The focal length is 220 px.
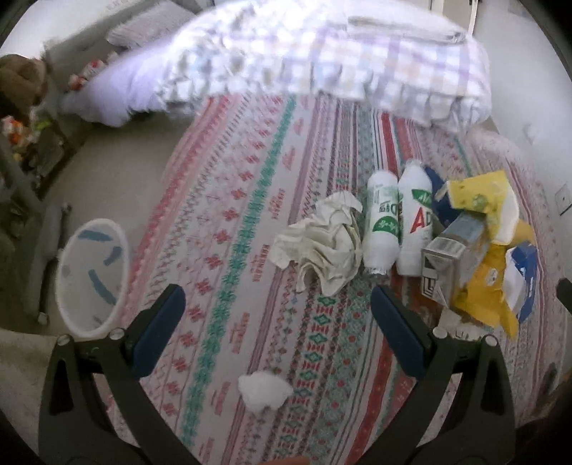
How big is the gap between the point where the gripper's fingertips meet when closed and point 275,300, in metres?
0.07

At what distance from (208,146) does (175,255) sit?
6.59 inches

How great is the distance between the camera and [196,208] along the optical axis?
0.25 metres

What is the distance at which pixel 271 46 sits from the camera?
0.916ft

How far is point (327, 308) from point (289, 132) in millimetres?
242

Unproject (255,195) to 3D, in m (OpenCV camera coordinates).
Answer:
(-0.027, -0.036, 0.251)

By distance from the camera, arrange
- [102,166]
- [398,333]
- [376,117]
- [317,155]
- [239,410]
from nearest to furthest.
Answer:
[398,333], [239,410], [317,155], [376,117], [102,166]

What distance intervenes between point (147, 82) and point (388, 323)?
2.553 feet

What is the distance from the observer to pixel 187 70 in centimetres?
32.1

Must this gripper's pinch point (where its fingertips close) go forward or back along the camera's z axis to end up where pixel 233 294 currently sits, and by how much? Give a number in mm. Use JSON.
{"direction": "forward", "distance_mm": 69}

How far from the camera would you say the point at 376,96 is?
257 millimetres

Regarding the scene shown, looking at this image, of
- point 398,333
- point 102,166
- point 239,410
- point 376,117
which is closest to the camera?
point 398,333

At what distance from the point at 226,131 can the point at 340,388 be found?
35.9cm

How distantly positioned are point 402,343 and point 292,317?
132mm

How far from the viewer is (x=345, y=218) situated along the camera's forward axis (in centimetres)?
19.8

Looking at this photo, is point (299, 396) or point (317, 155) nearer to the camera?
point (299, 396)

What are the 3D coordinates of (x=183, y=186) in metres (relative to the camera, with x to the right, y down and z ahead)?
(-0.124, -0.052, 0.264)

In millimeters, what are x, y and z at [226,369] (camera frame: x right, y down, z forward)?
(-47, 130, 165)

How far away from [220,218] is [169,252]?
0.07 m

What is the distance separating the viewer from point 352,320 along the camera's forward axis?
18.4 centimetres

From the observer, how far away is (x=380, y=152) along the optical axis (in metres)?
0.28

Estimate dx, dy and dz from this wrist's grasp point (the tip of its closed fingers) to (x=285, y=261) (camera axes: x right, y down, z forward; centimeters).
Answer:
(0.7, -0.1, 8.2)

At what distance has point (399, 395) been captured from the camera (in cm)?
14.3

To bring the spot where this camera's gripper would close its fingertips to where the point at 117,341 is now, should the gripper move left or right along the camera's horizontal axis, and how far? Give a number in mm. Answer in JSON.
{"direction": "left", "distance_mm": 56}

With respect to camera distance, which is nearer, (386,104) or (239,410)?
(239,410)

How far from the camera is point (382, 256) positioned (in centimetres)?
18.5

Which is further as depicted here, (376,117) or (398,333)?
(376,117)
